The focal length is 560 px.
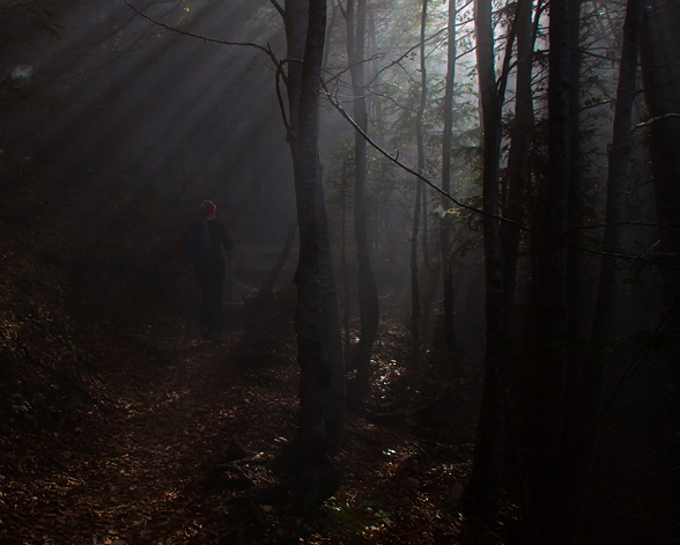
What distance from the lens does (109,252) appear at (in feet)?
43.6

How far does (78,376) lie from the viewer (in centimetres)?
797

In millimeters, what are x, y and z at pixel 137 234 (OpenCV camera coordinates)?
(-5829, -1098, 15652)

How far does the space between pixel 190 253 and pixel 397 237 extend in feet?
71.8

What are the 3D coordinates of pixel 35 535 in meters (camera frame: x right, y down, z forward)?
(-2.67, 2.30, 4.64)

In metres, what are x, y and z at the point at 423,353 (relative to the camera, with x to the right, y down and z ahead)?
(1.83, 1.81, 12.80)

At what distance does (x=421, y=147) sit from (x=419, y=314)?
512 centimetres

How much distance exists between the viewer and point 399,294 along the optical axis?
26770mm

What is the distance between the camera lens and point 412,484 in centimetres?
795

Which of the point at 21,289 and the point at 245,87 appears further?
the point at 245,87

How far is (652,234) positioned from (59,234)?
12.7 m

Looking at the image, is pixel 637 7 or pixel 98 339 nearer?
pixel 637 7

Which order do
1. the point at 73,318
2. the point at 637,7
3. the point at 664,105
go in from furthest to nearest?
the point at 664,105 > the point at 73,318 > the point at 637,7

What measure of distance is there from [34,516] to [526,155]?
762 centimetres

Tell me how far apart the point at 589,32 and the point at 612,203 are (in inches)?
171

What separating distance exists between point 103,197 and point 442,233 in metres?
9.88

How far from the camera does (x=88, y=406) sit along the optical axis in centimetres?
754

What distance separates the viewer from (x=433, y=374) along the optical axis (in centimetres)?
1225

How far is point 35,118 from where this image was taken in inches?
608

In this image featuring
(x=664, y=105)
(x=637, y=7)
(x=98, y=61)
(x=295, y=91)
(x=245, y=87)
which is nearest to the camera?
(x=295, y=91)

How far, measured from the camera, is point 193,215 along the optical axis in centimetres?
1999

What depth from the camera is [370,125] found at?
21.7m

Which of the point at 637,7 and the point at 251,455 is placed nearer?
the point at 251,455
